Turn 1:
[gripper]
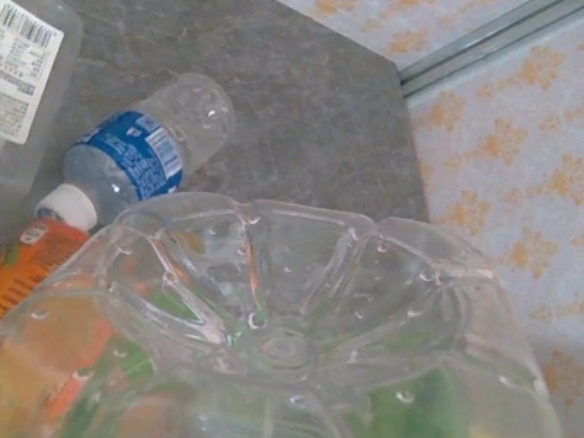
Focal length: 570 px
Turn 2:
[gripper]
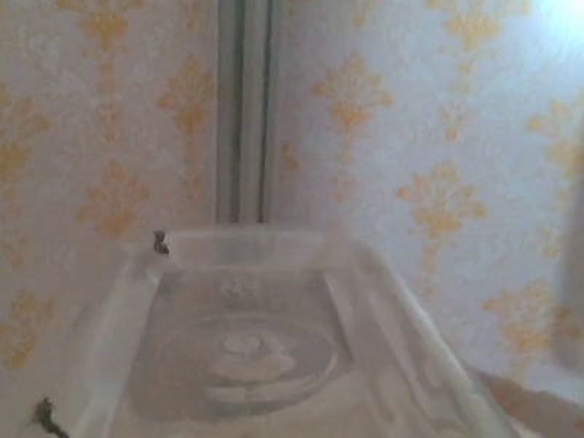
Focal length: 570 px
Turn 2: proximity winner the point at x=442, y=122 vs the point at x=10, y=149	The point at x=10, y=149
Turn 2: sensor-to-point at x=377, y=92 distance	39 cm
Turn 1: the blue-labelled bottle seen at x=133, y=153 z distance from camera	34 cm
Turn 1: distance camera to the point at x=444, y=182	77 cm
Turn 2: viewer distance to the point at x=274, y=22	40 cm
